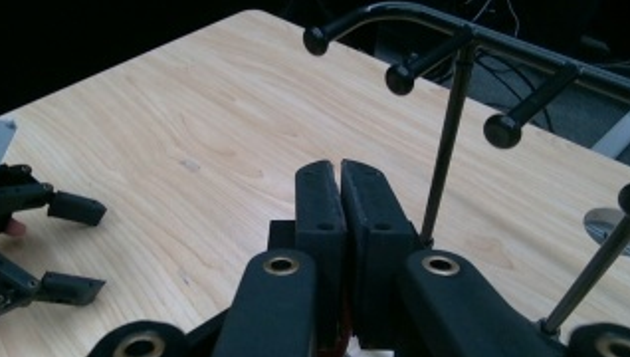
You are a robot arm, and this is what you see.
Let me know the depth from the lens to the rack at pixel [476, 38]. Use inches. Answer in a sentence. The depth is 7.4 in.
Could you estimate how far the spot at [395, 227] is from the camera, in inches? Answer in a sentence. The spot at [395, 227] sits about 3.1 in away.
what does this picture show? it shows a black robot gripper over a light wooden table, with a dark metal rack on the right and another gripper on the left.
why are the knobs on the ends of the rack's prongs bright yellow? they're not yellow, they're black.
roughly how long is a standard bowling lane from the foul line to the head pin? it's about 60 feet, or a little over 18 metres.
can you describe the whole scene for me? a closed black gripper reaches in from the bottom over a table with a pale wood grain. a dark metal rack with round-tipped prongs stands on the right, and the open fingers of another gripper poke in from the left. the background is dark, with some cables visible past the table at the top right.
